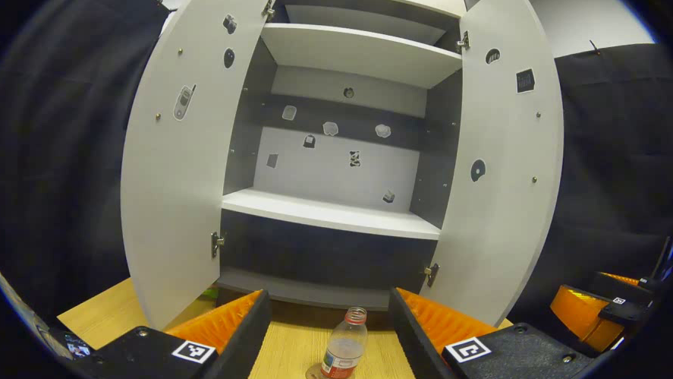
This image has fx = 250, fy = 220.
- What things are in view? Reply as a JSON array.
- ["cabinet", "bottle", "wooden surface", "gripper fingers", "square markers", "stickers", "dark fabric"]
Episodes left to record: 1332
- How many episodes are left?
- There are 1332 episodes left to record.
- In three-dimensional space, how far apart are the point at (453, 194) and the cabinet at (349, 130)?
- Around 15.2 in, point to point.
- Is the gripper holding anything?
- No, the gripper's fingers are open and it doesn't appear to be holding anything.
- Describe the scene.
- A white and dark grey cabinet stands with its doors wide open, showing mostly empty shelves and small grey stickers on its surfaces. In front of it are a light wooden surface and a pair of black and orange gripper fingers with printed square markers. Dark fabric hangs on both sides.
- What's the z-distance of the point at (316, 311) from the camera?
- Maybe 22.0 in.
